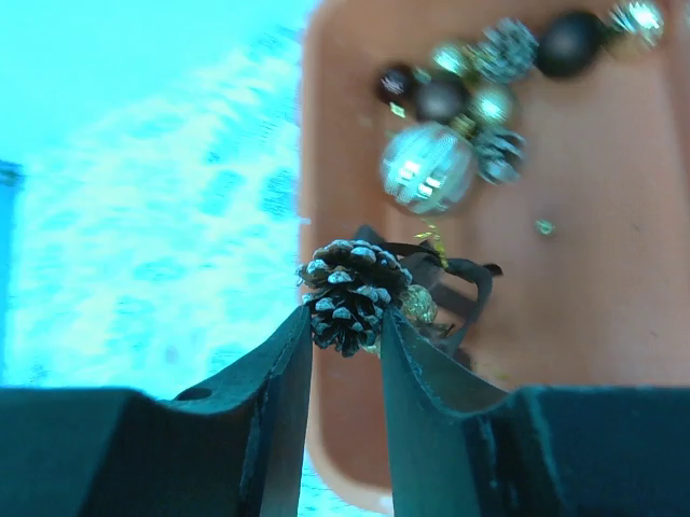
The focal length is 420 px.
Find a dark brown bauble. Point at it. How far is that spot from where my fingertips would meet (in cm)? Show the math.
Where the fingertips would meet: at (344, 318), depth ≈ 14.9 cm
Dark brown bauble: at (396, 81), depth ≈ 36.8 cm
Ahead = object depth − fingertip depth = 36.8 − 14.9 = 21.9 cm
Right of the fingertips ≈ 4.3 cm
Down from the fingertips ≈ -17.9 cm
Total distance = √(ahead² + right² + down²) = √(21.9² + 4.3² + (-17.9)²) = 28.6 cm
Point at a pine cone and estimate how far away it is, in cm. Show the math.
Location: (504, 59)
Edge pixels: (500, 83), (512, 20)
Size in pixels = √((512 − 500)² + (83 − 20)²) = 64 px
Physical size ≈ 4.7 cm
Distance = focal length × physical size / size in pixels = 420 × 4.7 / 64 = 30.8 cm
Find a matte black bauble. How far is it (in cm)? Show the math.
Location: (571, 42)
Edge pixels: (548, 27), (592, 63)
Size in pixels = √((592 − 548)² + (63 − 27)²) = 57 px
Physical size ≈ 4.1 cm
Distance = focal length × physical size / size in pixels = 420 × 4.1 / 57 = 30.2 cm
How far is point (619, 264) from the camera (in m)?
0.30
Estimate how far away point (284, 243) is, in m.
0.45
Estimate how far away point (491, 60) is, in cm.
32.5
